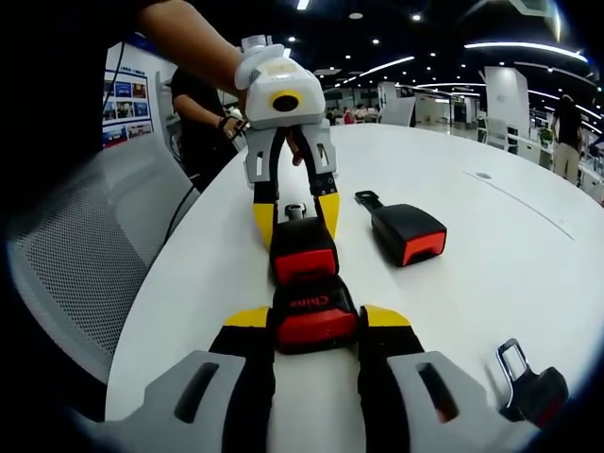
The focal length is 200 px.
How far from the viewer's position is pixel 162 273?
0.19 metres

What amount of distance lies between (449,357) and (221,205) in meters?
0.38

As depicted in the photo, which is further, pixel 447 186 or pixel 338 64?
pixel 338 64

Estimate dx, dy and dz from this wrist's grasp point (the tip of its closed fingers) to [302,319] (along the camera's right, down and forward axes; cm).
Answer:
(-0.7, -0.9, -2.7)

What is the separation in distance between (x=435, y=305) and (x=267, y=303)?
0.13 meters

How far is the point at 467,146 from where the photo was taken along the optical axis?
58.9 centimetres

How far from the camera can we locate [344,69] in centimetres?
478.0

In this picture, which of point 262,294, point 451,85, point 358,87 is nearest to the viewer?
point 262,294

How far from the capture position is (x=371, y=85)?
16.568 ft

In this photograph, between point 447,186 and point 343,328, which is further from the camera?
point 447,186

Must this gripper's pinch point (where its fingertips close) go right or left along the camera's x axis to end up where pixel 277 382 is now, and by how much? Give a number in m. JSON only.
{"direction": "left", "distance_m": 0.022}

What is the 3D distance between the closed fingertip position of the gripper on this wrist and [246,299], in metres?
0.06

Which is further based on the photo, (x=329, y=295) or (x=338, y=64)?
(x=338, y=64)

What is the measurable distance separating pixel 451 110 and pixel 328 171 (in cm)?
632.3

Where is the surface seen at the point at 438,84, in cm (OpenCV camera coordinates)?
(396.5, -419.6, 400.4)

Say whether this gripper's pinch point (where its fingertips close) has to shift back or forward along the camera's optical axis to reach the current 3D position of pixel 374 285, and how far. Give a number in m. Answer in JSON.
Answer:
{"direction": "forward", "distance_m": 0.020}

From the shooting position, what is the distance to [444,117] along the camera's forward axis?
4.23 metres

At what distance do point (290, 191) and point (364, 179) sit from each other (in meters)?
0.14

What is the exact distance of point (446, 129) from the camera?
4075 mm

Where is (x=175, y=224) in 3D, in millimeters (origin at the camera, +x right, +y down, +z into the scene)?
(-254, 4, 321)

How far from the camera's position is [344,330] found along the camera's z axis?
0.10 metres

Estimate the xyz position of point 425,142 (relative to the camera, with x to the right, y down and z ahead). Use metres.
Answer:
(0.458, -0.310, 0.642)

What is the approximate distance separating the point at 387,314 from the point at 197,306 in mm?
151

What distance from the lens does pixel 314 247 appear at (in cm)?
14.9

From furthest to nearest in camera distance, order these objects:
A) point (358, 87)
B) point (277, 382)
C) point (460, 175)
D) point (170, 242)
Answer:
point (358, 87)
point (460, 175)
point (170, 242)
point (277, 382)

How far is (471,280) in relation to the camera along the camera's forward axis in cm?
12.1

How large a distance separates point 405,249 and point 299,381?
122 millimetres
